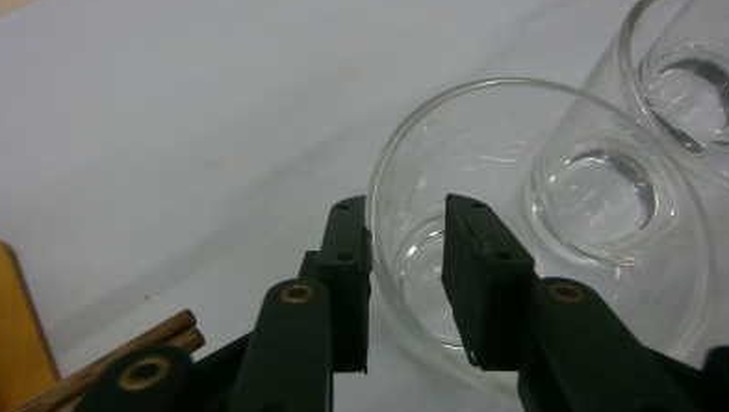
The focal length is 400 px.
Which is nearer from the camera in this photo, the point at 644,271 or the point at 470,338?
the point at 470,338

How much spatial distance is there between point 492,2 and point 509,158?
0.328 feet

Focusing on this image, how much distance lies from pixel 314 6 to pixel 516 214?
0.155 meters

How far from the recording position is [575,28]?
215 millimetres

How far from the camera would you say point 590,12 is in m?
0.220

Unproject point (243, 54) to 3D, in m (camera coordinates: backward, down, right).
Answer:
(-0.209, -0.079, -0.063)

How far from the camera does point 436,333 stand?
0.153 m

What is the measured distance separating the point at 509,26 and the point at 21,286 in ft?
0.843

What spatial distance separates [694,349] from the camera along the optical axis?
152 mm

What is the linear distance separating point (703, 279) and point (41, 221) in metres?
0.282

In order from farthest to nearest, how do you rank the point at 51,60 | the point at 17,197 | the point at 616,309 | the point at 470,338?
the point at 51,60, the point at 17,197, the point at 616,309, the point at 470,338

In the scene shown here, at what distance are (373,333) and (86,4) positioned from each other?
23.5cm

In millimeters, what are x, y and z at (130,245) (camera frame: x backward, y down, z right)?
(-172, 17, -99)

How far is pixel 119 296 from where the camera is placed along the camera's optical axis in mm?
164

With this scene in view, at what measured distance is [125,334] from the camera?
0.518 feet

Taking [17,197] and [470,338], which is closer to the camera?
[470,338]

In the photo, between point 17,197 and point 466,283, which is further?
point 17,197

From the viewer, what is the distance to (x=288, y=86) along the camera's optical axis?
0.662 ft

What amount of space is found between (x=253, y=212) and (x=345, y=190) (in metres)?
0.042

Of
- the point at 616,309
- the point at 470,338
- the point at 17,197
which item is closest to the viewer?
the point at 470,338

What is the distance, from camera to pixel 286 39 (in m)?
0.213

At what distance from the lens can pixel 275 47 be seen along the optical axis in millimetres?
211

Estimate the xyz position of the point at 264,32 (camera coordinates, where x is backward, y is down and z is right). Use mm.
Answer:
(-215, -93, -54)
